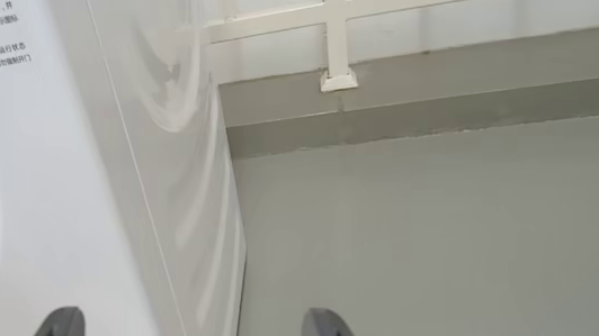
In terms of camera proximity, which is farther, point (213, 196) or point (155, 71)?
point (213, 196)

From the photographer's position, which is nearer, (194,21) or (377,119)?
(194,21)

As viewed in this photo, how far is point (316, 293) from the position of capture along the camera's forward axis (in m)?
0.770

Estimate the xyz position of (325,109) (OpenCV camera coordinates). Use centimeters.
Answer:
(4.5, -10.9, 115.7)

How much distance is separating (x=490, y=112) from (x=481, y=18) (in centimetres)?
27.2

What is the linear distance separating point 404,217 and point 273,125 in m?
0.351

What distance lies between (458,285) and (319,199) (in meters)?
0.307

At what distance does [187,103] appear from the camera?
21.13 inches

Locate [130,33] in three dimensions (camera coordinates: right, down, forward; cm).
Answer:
(-11.3, -9.0, 38.0)

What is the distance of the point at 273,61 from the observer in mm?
1312

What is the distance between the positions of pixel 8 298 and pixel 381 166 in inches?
31.61

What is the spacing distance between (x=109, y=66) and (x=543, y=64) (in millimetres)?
1032

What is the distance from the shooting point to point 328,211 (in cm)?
95.4

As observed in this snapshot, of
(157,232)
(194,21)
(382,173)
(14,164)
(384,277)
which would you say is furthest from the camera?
(382,173)

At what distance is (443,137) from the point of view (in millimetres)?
1143

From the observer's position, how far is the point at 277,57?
1307mm

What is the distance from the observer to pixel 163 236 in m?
0.406

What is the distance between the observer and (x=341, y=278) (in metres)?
0.796

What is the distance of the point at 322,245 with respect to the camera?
2.855 ft

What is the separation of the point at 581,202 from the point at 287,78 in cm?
65.3

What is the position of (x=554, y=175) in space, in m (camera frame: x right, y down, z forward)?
(0.388, 0.020, 0.979)

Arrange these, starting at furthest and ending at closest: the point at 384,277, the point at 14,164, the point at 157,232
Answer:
the point at 384,277, the point at 157,232, the point at 14,164
